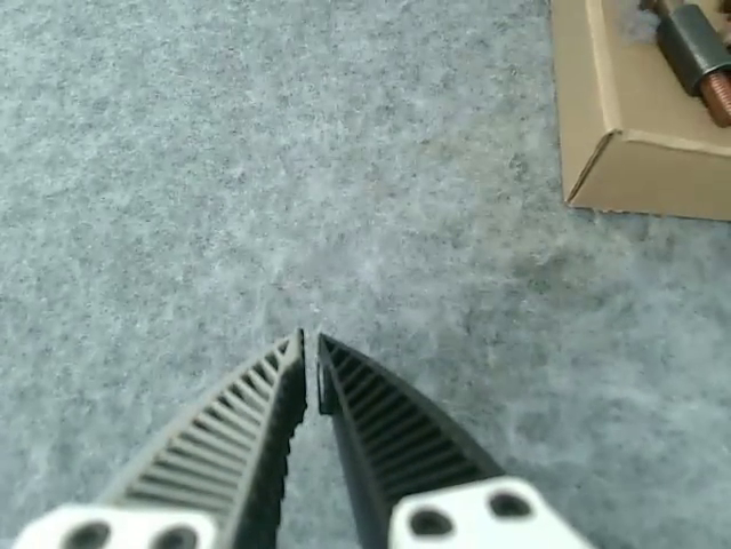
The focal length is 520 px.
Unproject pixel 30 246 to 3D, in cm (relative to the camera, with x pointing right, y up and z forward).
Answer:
(-11.7, 1.0, 18.7)

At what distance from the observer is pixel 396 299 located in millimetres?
181

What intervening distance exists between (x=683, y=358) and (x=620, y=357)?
21 mm

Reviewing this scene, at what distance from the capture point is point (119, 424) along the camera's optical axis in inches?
6.57

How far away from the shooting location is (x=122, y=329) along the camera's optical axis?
0.177 meters

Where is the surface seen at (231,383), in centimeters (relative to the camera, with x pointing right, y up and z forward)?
(-2.7, -2.4, 11.4)

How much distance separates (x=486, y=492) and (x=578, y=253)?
13.1 centimetres

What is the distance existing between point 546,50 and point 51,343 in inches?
8.73

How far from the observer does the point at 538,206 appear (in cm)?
19.4

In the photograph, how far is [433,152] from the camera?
0.202 metres

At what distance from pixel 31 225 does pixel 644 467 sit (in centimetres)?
22.5

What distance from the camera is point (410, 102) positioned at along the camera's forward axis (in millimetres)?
211

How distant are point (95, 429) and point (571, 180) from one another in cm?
18.3

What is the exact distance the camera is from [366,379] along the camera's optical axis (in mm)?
116

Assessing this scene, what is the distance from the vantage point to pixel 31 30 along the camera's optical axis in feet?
0.722

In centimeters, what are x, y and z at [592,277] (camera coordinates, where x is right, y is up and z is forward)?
(8.4, -0.1, 18.4)

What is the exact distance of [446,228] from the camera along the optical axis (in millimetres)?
190

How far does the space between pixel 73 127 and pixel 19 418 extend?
110 millimetres
